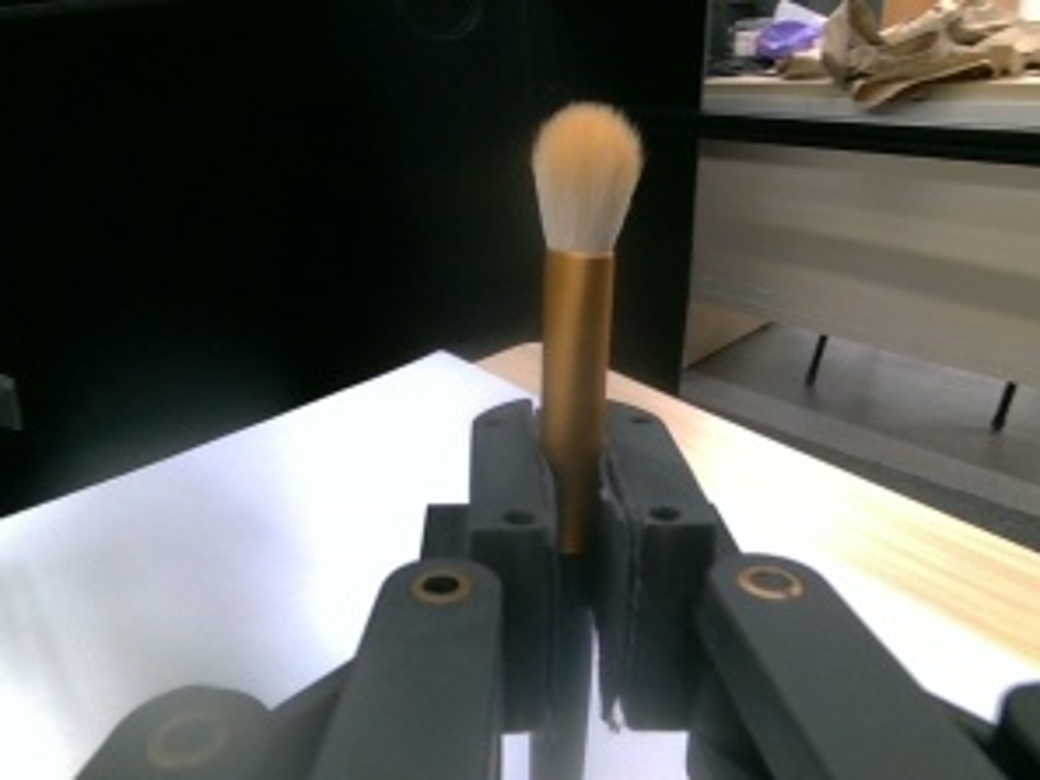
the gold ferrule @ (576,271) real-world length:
34 millimeters
